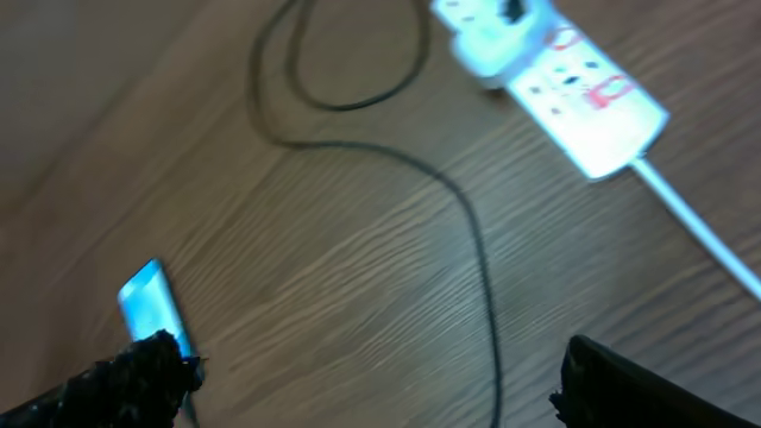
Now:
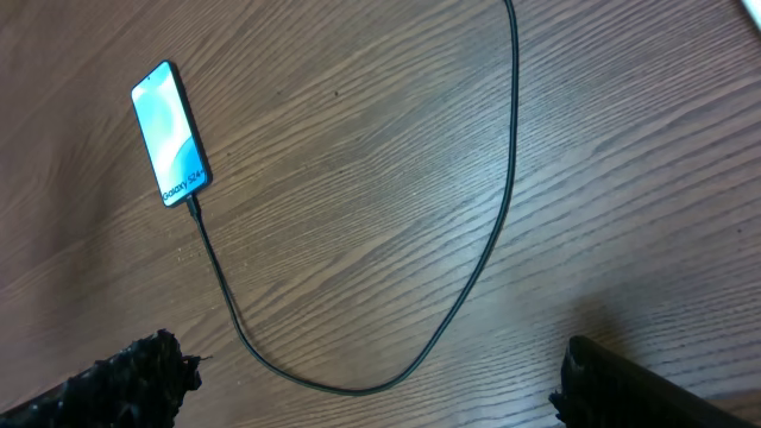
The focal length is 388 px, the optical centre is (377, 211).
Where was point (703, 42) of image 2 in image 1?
[645, 234]
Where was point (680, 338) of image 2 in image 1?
out of view
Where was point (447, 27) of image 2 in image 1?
[414, 224]
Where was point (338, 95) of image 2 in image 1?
[321, 290]
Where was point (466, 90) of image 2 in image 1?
[441, 283]
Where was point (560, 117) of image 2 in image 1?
[534, 306]
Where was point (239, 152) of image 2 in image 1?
[230, 347]
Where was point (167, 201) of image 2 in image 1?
hidden
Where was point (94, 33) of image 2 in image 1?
[85, 231]
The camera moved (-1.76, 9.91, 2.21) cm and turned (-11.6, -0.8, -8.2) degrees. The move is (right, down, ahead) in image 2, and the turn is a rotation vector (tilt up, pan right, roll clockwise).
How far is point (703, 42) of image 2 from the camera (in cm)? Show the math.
Match in image 1: (645, 234)
Lens distortion: small
With the camera's turn undone = (645, 234) rotated by (11.6, 0.8, 8.2) degrees = (652, 194)
Parallax in y = 194 - 42 = 152 px
Pixels from centre = 194 - 211 = -17 px
Depth = (focal length * move down - pixels from centre * move ahead) / parallax = (388 * 9.91 - (-17) * 2.21) / 152 = (3845.08 - (-37.57)) / 152 = 3882.65 / 152 = 25.5 cm
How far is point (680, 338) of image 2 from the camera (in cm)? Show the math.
Match in image 1: out of view, so can't triangulate
Estimated depth ~ 25.4 cm
